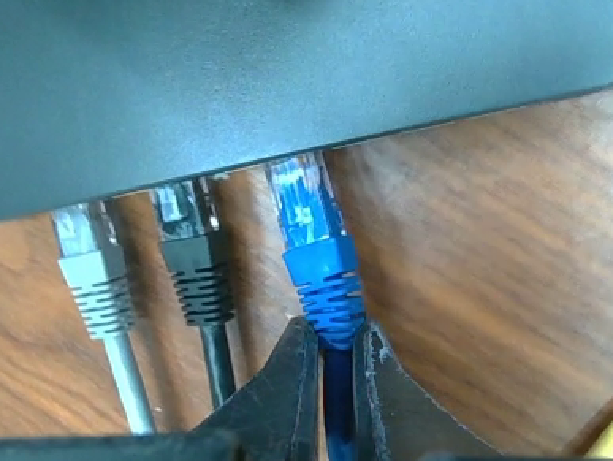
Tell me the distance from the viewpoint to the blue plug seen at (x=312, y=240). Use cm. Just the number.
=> 12
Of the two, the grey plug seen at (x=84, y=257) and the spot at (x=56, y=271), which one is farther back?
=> spot at (x=56, y=271)
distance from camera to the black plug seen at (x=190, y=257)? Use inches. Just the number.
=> 6
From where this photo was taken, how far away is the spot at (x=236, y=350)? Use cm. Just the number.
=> 16
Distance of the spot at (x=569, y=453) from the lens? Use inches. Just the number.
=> 5
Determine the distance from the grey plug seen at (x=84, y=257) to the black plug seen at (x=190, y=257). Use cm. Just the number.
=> 3
